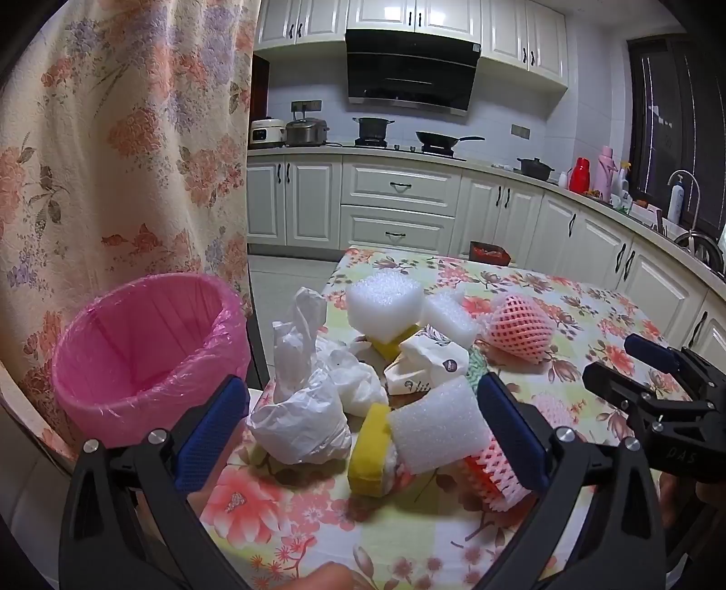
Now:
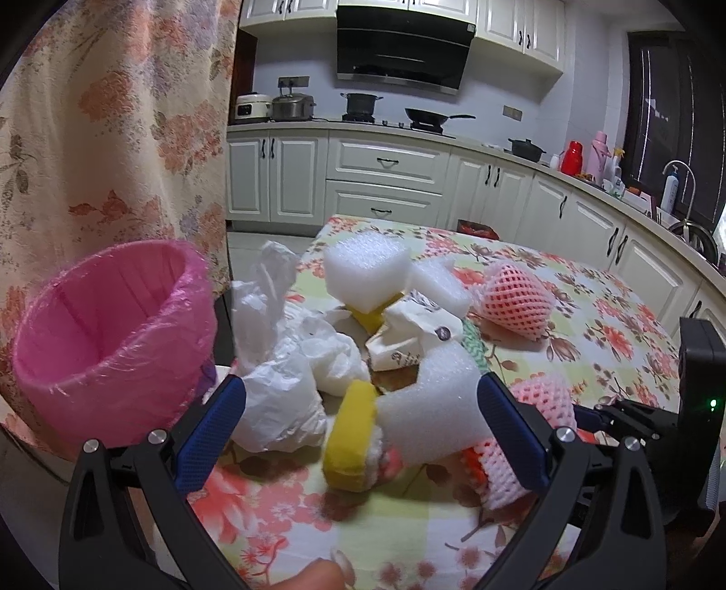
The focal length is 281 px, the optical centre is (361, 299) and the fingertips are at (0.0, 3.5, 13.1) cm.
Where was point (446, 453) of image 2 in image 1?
[451, 460]
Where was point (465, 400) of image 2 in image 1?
[468, 414]
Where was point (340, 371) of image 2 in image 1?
[363, 395]
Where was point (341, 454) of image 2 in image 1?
[363, 465]
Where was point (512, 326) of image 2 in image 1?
[516, 352]
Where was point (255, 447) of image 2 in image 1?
[291, 459]
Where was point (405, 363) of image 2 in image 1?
[416, 390]
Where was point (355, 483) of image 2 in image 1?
[375, 488]
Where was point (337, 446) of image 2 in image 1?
[360, 457]
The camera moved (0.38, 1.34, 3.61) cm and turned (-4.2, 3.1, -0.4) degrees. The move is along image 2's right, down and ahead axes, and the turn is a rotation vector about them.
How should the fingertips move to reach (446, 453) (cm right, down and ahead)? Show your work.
Match in image 1: (451, 460)
Lens distortion: too large to triangulate
Estimated depth ≈ 14.6 cm
Right of the camera ≈ 5.2 cm
Down from the camera ≈ 9.4 cm
Offset = (right, down, depth) - fingertips = (5.2, 9.4, 14.6) - (0.0, 3.5, 13.1) = (5.2, 5.9, 1.5) cm
Is that point where the fingertips would close? no
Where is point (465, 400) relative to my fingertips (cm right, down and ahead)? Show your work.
Match in image 1: (468, 414)
Lens distortion: too large to triangulate
Estimated depth ≈ 14.1 cm
Right of the camera ≈ 5.8 cm
Down from the camera ≈ 5.6 cm
Offset = (right, down, depth) - fingertips = (5.8, 5.6, 14.1) - (0.0, 3.5, 13.1) = (5.8, 2.1, 1.0) cm
Is that point where the fingertips would close? no
